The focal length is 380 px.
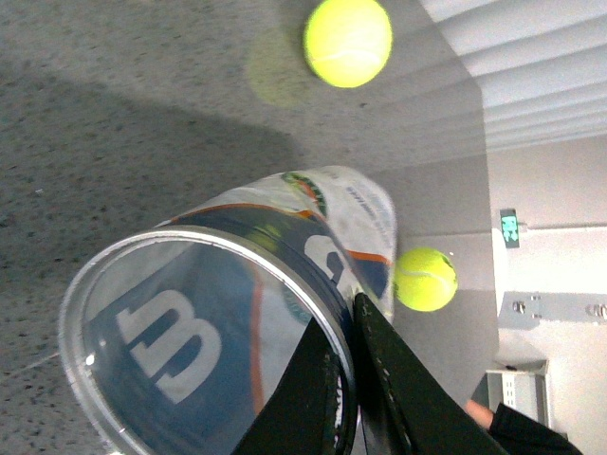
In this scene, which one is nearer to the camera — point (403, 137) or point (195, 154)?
point (195, 154)

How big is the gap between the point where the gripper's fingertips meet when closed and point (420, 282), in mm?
325

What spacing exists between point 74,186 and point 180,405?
105mm

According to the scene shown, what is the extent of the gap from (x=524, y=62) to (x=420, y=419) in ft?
2.93

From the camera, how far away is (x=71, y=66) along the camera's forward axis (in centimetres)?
16.5

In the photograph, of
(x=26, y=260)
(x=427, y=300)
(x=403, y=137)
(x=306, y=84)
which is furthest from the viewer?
(x=403, y=137)

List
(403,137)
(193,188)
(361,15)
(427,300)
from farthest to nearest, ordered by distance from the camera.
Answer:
(403,137) → (427,300) → (361,15) → (193,188)

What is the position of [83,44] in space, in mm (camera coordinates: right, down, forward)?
(-100, -86, 171)

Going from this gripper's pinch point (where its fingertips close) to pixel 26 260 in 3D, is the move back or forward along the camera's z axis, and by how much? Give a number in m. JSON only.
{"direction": "forward", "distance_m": 0.043}

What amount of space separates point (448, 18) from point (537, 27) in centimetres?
15.7

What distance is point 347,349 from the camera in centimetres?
8.1

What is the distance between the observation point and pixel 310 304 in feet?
0.26

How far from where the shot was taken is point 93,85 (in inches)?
6.78

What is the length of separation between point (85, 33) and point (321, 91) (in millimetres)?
208

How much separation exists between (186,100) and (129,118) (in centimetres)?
4.0

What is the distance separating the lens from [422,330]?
20.72 inches

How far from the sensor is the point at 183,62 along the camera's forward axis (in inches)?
8.53

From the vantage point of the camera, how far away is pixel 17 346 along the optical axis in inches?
5.46

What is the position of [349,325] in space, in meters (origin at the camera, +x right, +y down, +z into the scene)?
(0.011, 0.022, 0.088)

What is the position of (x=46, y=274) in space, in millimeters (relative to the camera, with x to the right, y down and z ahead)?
(-102, 16, 149)

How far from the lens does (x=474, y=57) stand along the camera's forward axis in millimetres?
742

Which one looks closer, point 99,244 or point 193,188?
point 99,244

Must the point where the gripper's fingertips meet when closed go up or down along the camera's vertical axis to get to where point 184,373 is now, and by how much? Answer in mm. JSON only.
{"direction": "down", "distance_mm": 25}

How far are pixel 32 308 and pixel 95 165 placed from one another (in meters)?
0.07

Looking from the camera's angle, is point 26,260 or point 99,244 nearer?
point 26,260

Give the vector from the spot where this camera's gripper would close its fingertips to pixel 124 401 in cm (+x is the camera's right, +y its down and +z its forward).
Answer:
(-6.2, 2.9, 1.0)

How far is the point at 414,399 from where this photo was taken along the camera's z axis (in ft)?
0.21
